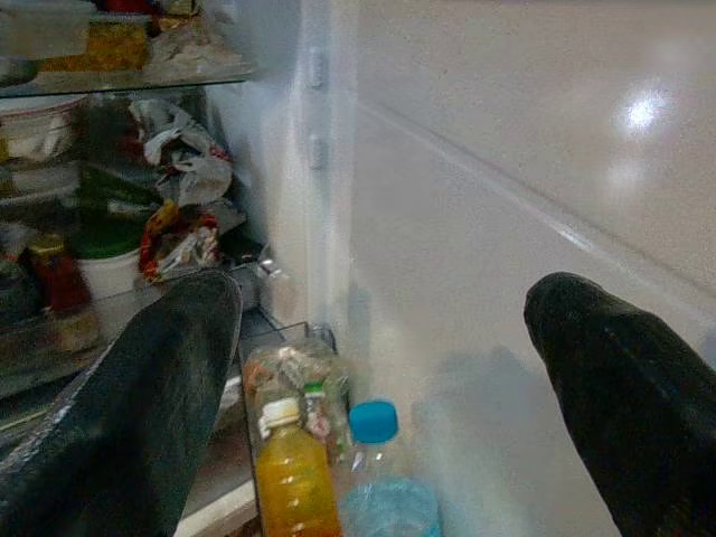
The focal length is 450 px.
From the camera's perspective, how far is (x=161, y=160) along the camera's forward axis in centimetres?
62.4

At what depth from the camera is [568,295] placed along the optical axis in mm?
88

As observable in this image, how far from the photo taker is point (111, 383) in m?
0.060

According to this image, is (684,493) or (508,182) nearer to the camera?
(684,493)

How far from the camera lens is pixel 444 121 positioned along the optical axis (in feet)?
1.059

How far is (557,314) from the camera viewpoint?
0.289 ft

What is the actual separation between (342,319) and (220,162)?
0.280 meters

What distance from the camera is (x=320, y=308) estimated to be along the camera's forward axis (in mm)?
589

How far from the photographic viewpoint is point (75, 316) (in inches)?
23.16

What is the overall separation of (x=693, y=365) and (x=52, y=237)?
2.151 feet

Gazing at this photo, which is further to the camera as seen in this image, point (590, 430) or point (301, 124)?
point (301, 124)

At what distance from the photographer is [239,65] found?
0.541m

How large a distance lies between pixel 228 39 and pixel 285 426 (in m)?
0.464

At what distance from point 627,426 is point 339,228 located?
0.441 meters

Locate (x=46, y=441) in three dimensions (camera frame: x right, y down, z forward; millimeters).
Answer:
(-37, 22, 55)

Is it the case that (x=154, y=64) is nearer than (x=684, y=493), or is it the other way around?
(x=684, y=493)

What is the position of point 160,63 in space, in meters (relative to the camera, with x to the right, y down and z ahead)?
(-0.228, -0.233, 0.536)

